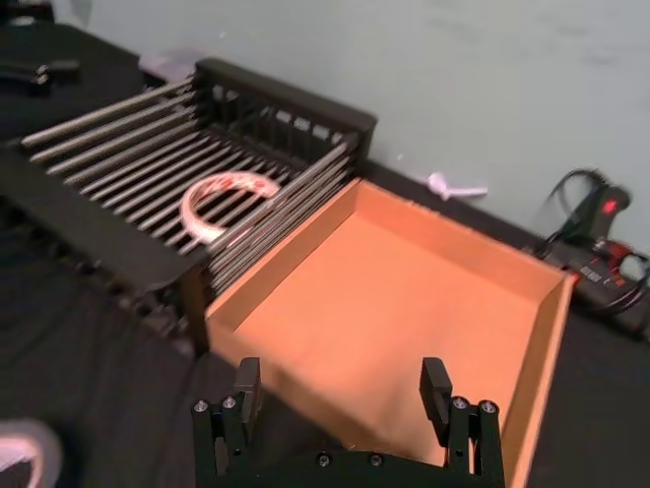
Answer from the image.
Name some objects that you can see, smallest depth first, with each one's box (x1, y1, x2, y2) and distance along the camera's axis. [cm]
1. orange cardboard box: [207, 180, 572, 488], 30.9 cm
2. black metal dish rack: [0, 59, 377, 353], 38.0 cm
3. red white tape roll: [180, 172, 280, 244], 38.5 cm

